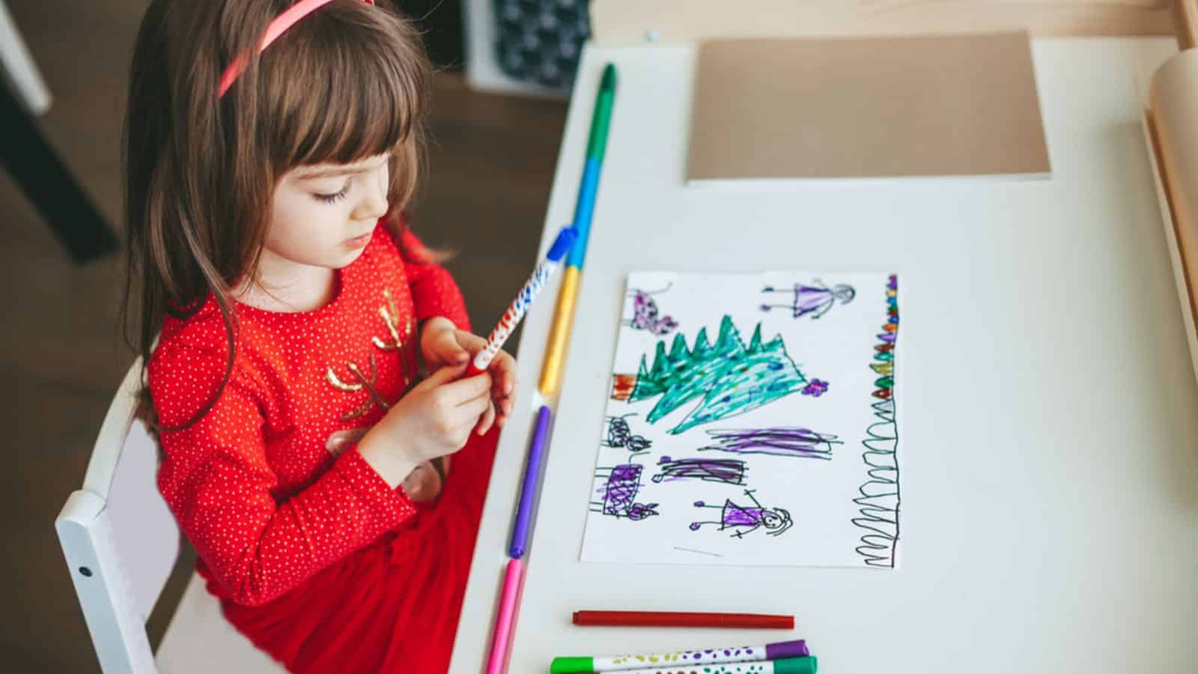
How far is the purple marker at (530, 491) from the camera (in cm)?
82.4
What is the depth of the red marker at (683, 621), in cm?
73.2
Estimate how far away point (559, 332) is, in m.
0.916
